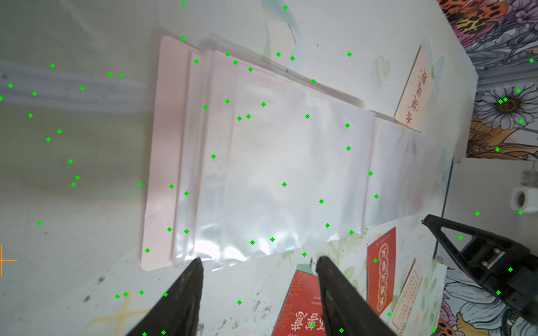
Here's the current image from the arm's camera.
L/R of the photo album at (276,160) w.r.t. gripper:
right
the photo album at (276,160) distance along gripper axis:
9.0 cm
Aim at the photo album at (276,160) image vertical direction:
up
